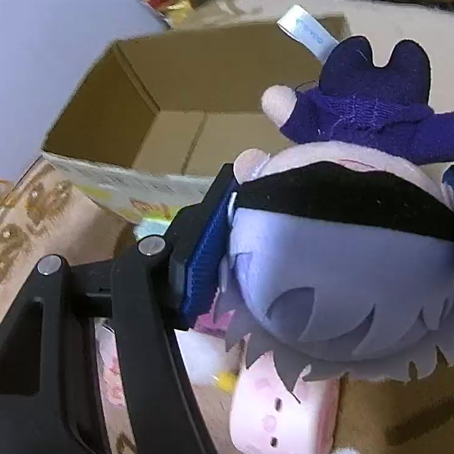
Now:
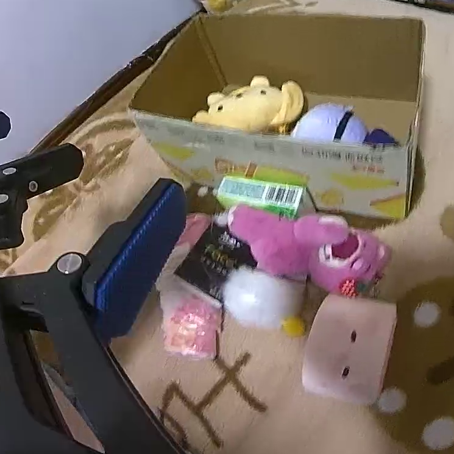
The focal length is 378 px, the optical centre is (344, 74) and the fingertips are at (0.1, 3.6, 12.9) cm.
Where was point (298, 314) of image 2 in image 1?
[232, 369]
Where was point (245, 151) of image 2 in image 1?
[148, 192]
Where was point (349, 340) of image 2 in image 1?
[274, 409]
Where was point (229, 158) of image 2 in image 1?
[140, 198]
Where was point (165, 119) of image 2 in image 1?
[71, 161]
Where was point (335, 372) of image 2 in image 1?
[263, 441]
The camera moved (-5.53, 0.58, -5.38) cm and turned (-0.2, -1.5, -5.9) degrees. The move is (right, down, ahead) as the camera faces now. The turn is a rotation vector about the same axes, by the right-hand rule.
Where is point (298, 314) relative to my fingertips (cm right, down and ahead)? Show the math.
Same point in image 1: (232, 369)
Lens distortion: too large to triangulate
Estimated depth ~ 24.4 cm
Right of the camera ~ -3.5 cm
Down from the camera ~ 18.3 cm
From the fingertips = (right, down, depth) - fingertips = (-3.5, 18.3, 24.4) - (0.1, 3.6, 12.9) = (-3.6, 14.7, 11.5) cm
Would the fingertips close on that exact spot? no
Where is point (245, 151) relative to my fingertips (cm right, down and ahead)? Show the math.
Same point in image 1: (148, 192)
Lens distortion: too large to triangulate
Estimated depth ~ 27.5 cm
Right of the camera ~ -7.5 cm
Down from the camera ~ 5.8 cm
From the fingertips = (right, down, depth) - fingertips = (-7.5, 5.8, 27.5) - (0.1, 3.6, 12.9) = (-7.6, 2.2, 14.6) cm
Would the fingertips close on that exact spot? no
